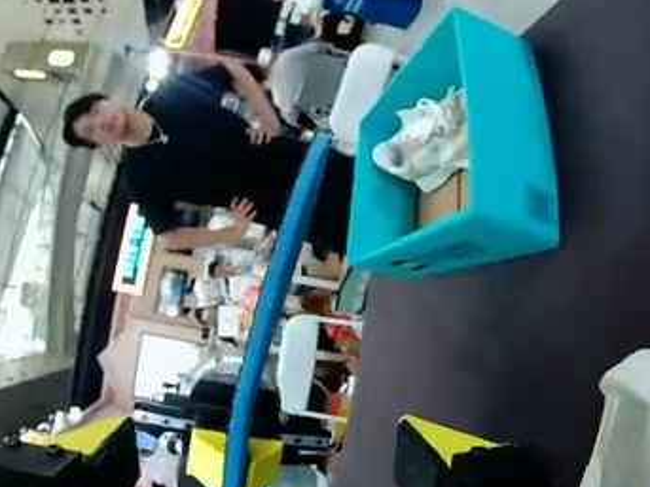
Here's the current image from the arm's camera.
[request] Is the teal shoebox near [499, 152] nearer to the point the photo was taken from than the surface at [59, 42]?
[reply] yes
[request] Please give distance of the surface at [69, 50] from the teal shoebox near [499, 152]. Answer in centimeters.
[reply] Best guess: 659.0 cm.
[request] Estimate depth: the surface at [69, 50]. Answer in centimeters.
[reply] I'd estimate 470.6 cm.
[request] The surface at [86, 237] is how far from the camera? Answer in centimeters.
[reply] About 631.6 cm from the camera.
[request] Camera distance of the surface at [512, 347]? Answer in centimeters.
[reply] The depth is 45.2 cm.
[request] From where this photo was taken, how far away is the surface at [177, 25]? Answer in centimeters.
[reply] 503.6 cm.
